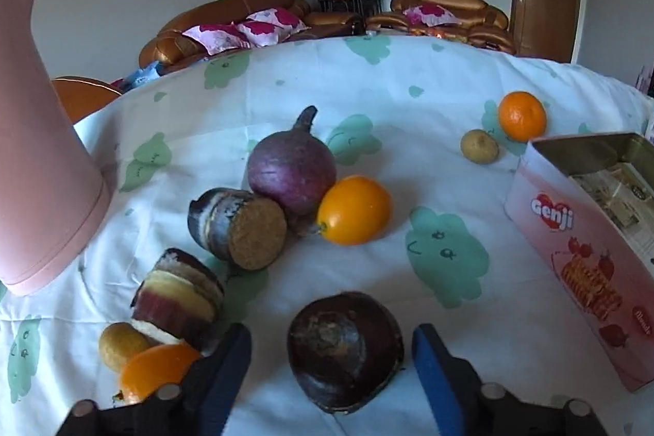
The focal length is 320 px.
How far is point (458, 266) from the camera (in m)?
0.15
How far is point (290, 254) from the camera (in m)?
0.17
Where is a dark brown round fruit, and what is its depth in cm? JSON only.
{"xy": [342, 356], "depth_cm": 10.2}
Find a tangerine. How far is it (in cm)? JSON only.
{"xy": [521, 115], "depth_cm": 21.2}
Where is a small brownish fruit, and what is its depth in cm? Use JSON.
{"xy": [479, 146], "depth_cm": 19.9}
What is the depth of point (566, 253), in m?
0.13
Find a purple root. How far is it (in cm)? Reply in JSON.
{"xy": [291, 168], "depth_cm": 15.2}
